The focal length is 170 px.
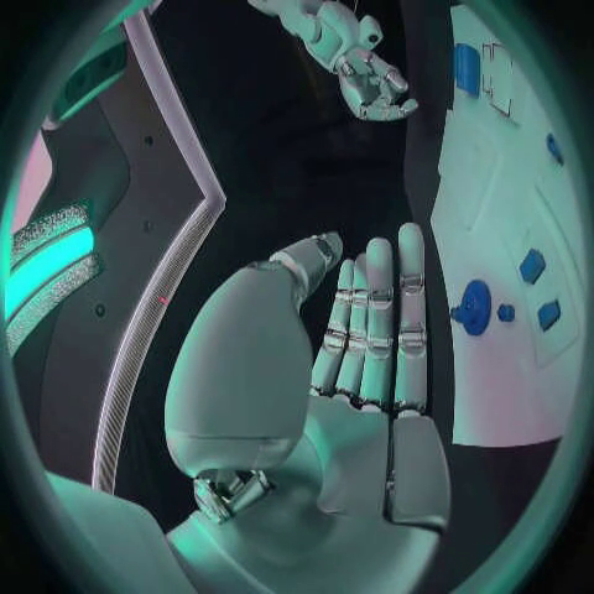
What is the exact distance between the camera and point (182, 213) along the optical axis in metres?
1.214

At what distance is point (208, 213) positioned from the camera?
140.9cm

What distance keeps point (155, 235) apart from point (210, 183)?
0.658 meters

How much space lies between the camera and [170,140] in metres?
0.929

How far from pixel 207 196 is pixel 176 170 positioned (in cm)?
36.6

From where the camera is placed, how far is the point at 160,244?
110.6 centimetres

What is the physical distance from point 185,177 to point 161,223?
39.0 cm

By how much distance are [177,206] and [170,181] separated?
0.192 meters

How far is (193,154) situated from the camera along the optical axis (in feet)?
3.750

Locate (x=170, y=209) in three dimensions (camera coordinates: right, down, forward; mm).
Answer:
(-1097, -592, 1113)

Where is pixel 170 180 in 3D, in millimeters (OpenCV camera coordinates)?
(-1087, -789, 1042)

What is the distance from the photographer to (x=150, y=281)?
1.087 metres

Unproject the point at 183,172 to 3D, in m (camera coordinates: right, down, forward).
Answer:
(-1.013, -0.875, 1.122)

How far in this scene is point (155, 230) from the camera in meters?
1.044

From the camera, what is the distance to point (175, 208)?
1146 mm

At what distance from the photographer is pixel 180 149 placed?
1026 mm
